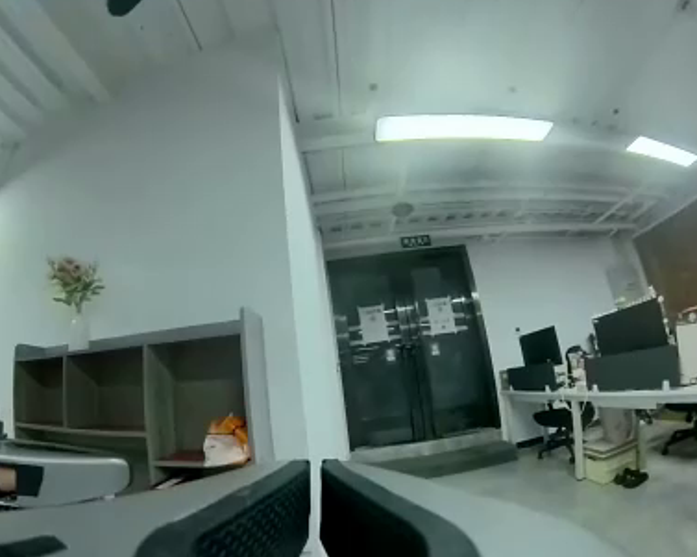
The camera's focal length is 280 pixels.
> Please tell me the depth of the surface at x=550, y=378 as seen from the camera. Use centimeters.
I'd say 232.5 centimeters.
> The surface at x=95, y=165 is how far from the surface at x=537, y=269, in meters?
4.756 meters or so.
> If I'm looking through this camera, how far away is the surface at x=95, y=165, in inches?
Close to 39.0 inches.
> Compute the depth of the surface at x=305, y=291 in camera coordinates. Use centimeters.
101.6 centimeters or so.
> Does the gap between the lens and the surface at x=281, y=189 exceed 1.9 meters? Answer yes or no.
no
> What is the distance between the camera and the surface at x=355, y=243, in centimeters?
About 353.3 centimeters.
